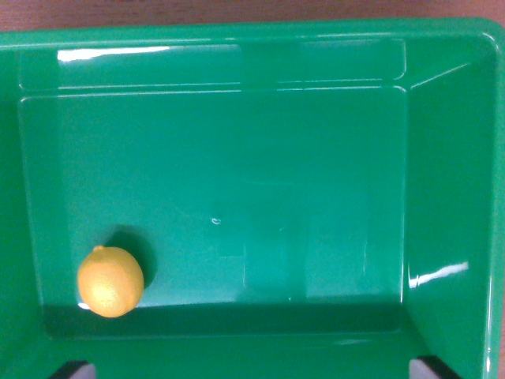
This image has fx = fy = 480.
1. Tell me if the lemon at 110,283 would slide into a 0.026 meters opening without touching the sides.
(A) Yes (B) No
B
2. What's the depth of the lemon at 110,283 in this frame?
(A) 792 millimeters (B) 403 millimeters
B
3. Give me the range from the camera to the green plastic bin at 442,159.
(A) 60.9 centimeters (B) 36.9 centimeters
B
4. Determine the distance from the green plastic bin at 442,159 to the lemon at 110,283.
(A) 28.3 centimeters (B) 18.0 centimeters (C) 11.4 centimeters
A
